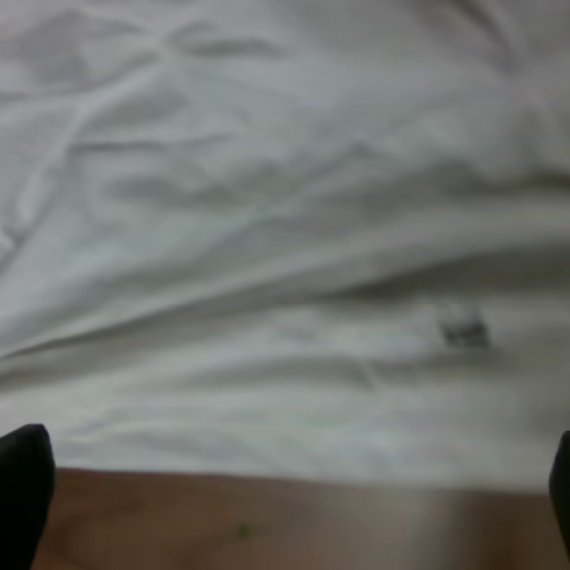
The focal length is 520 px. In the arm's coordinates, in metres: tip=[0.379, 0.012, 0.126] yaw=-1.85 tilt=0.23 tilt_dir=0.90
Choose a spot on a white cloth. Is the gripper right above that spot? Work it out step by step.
White cloth: pixel (341, 239)
Where the gripper would land: (370, 265)
Error right in the image ≈ -0.013 m
Error up in the image ≈ 0.010 m
Image right, in the arm's axes = (cos(yaw), sin(yaw)) = (cos(-1.85), sin(-1.85)) = (-0.276, -0.961)
Image up, in the arm's axes = (-sin(yaw), cos(yaw)) = (0.961, -0.276)
Move = error right * image right + error up * image up = -0.013 * (-0.276, -0.961) + 0.010 * (0.961, -0.276) = (0.013, 0.010) m
New position = tip + move = (0.379, 0.012) + (0.013, 0.010) = (0.392, 0.022) m
Length of the move = sqrt(0.013^2 + 0.010^2) = 0.016 m
Lined up (within 0.02 m)? 0.016 < 0.02, so yes
